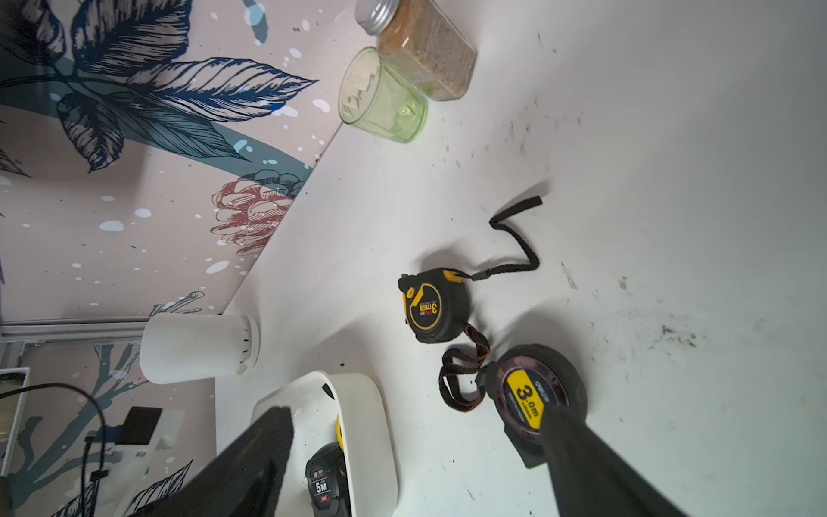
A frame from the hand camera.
Operator: What's the distance from the claw tips to the metal-capped spice jar seen at (420,44), in inches? Reply in plain English.
Robot: The distance separating the metal-capped spice jar seen at (420,44) from the fingertips is 10.5in.
